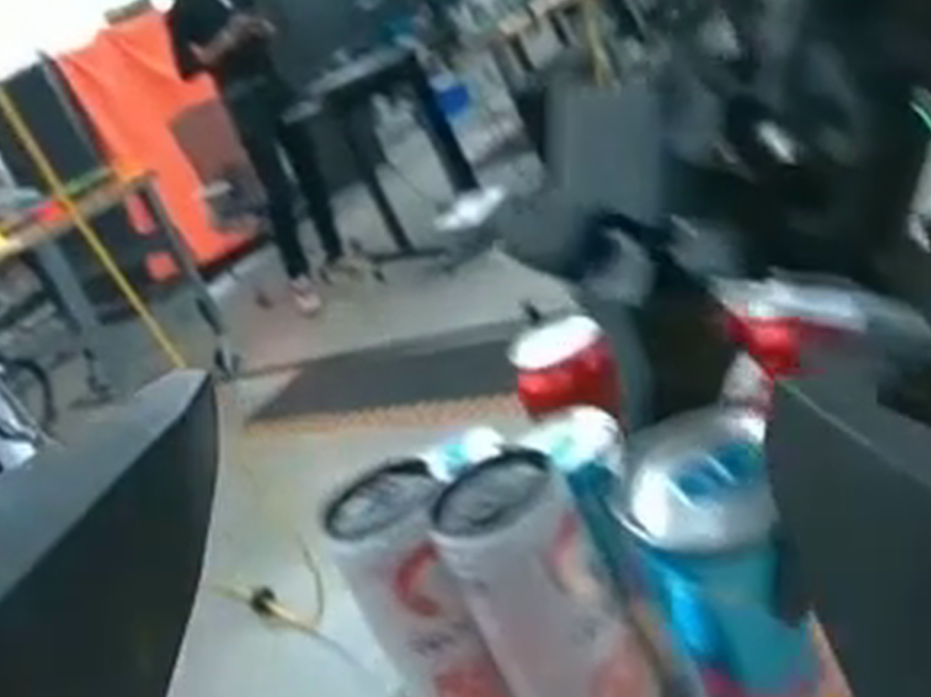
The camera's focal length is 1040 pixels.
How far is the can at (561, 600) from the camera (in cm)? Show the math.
Actual size ≈ 5.2 cm
Endpoints: (487, 636), (609, 577)
Apparent size = sqrt((609 - 487)^2 + (636 - 577)^2) = 136 px
Depth = focal length * actual size / apparent size = 1040 * 5.2 / 136 = 39.8 cm
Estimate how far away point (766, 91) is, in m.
0.25
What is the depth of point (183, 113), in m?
5.21
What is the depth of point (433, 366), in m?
3.58
